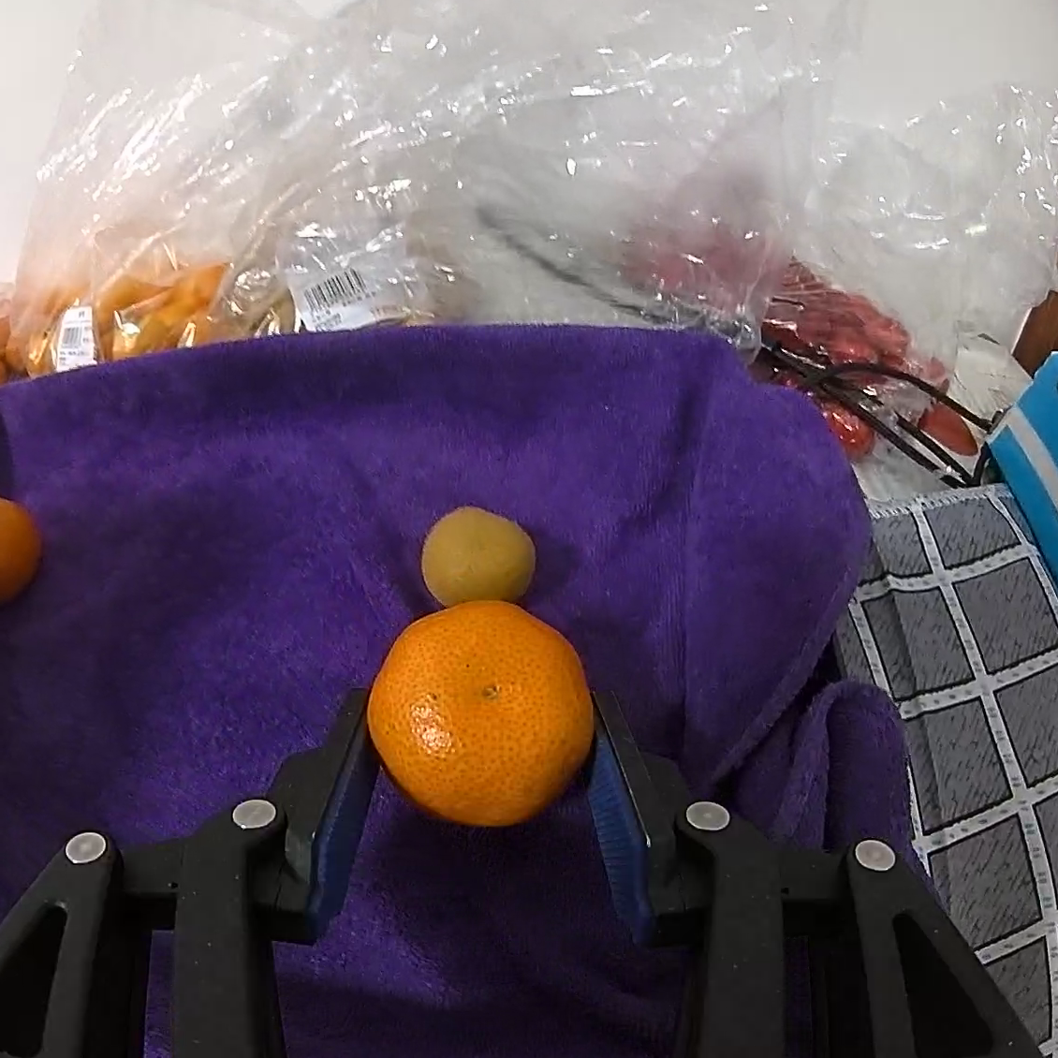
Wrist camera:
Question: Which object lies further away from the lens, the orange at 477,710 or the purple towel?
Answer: the purple towel

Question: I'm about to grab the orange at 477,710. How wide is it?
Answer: 40 mm

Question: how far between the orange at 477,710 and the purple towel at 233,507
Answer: 124 mm

